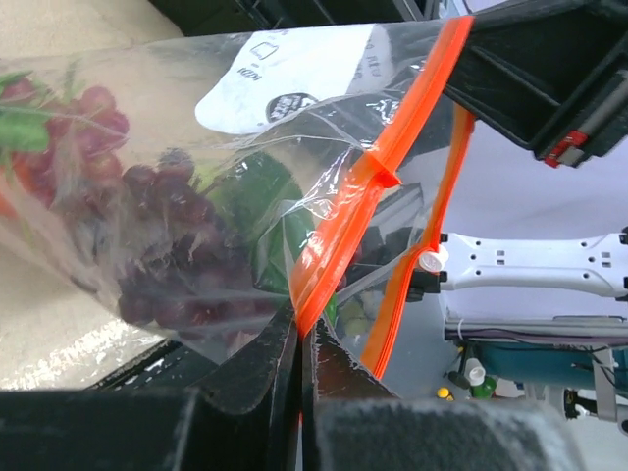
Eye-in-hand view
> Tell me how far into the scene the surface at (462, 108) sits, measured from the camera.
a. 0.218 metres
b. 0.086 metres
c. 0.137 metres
a.
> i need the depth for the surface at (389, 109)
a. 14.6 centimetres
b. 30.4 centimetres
a.
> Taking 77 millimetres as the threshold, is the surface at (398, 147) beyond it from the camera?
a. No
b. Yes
b.
